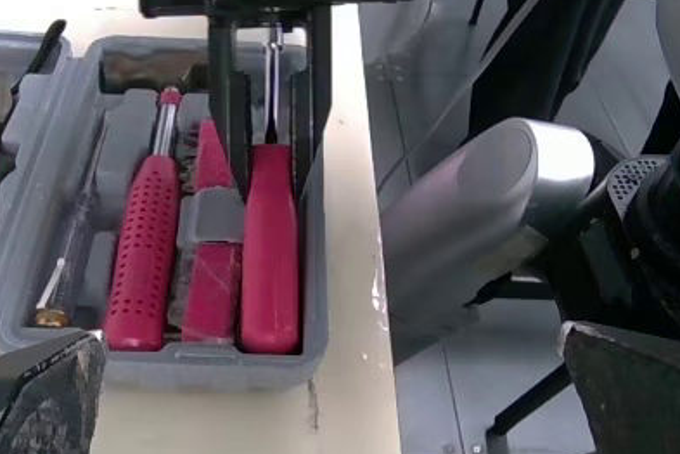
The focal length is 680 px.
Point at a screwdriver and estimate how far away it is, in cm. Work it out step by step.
Location: (146, 243)
Edges: (124, 216), (177, 223)
Apparent size = √((177 - 124)² + (223 - 216)²) = 53 px
Physical size ≈ 2.1 cm
Distance = focal length · physical size / apparent size = 680 · 2.1 / 53 = 26.9 cm
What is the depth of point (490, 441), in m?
0.99
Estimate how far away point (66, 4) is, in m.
0.40
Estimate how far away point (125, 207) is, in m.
0.28
